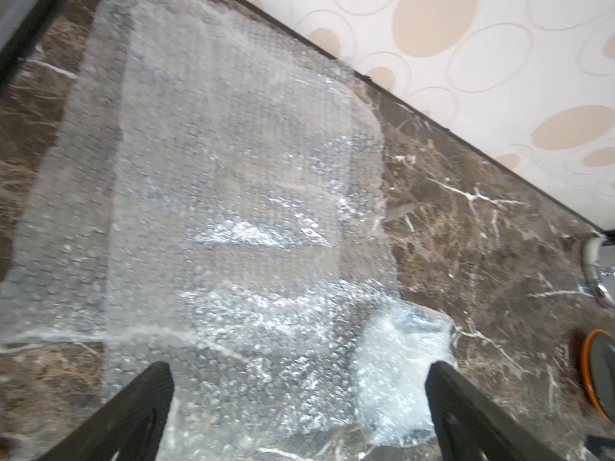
line length the surface at x=198, y=309 to the surface at x=269, y=137 (centimeters) = 20.4
the surface at x=268, y=272 distance from the surface at x=328, y=234 (centimeters) = 9.2
Euclidean the surface at x=337, y=325–the surface at x=508, y=241 (centimeters) = 39.5
far object the surface at x=508, y=241 vs the surface at x=337, y=325 = surface at x=508, y=241
depth of the surface at x=268, y=272 (centimeters) = 28.8
